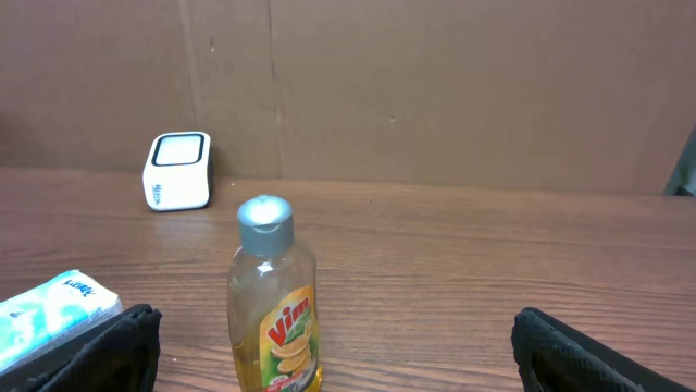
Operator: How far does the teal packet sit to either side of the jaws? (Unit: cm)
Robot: 16.1 cm left
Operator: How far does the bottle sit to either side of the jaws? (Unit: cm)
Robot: 4.3 cm left
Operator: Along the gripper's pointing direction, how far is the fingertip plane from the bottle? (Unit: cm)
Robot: 8.9 cm
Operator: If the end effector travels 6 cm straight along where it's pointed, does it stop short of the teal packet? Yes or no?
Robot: yes
